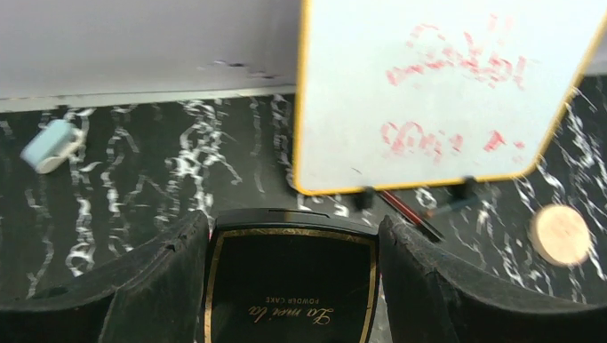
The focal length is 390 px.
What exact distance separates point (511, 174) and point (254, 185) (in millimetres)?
362

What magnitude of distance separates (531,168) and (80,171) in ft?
2.081

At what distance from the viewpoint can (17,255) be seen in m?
0.428

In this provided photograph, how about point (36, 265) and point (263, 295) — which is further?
point (36, 265)

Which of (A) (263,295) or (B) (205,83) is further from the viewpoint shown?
(B) (205,83)

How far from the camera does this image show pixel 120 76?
481 millimetres

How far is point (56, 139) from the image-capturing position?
1.433 feet

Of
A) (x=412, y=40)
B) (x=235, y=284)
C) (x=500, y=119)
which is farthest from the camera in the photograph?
(x=500, y=119)

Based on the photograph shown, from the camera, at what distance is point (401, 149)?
1.569 ft

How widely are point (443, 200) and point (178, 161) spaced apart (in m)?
0.368

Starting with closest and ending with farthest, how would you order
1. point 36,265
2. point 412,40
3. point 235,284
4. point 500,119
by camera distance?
1. point 235,284
2. point 412,40
3. point 36,265
4. point 500,119

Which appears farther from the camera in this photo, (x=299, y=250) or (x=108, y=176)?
(x=108, y=176)

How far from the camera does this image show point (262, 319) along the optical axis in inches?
5.11

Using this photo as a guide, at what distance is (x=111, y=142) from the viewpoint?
484 mm

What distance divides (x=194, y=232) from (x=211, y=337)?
38 mm

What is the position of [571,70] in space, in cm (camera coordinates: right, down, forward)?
(32.1, -12.1, 45.9)

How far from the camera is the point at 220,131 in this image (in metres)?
0.515

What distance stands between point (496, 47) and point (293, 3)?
22.7 cm

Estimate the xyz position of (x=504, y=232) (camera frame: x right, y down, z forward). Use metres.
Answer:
(0.289, 0.088, 0.552)

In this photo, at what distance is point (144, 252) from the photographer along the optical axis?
98 millimetres

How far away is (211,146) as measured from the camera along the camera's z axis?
0.507 metres

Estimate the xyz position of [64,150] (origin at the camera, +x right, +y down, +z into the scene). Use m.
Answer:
(-0.289, -0.025, 0.458)

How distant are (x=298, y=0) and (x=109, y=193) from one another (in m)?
0.318
